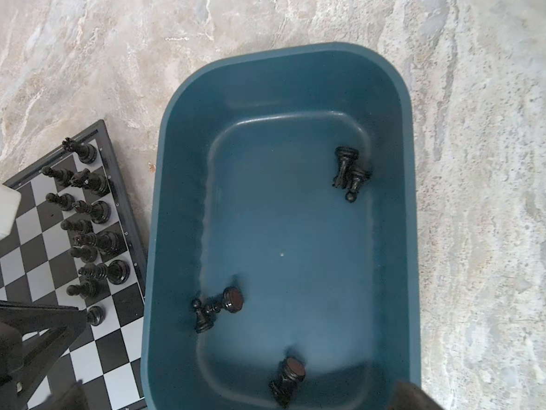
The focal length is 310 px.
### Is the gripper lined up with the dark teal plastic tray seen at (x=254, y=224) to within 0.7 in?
No.

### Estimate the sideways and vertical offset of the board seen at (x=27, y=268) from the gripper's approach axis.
Left: 8.0 in, down: 3.5 in.

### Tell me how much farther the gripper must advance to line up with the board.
7.8 in.

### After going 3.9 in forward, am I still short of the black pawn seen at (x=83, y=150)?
Yes.

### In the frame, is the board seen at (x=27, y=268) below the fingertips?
No.

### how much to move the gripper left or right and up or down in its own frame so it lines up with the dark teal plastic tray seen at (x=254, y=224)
Right: 0.7 in, down: 1.3 in.

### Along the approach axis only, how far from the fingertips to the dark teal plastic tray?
6.9 in.

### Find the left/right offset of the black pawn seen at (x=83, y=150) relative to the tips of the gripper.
Left: 5.6 in.

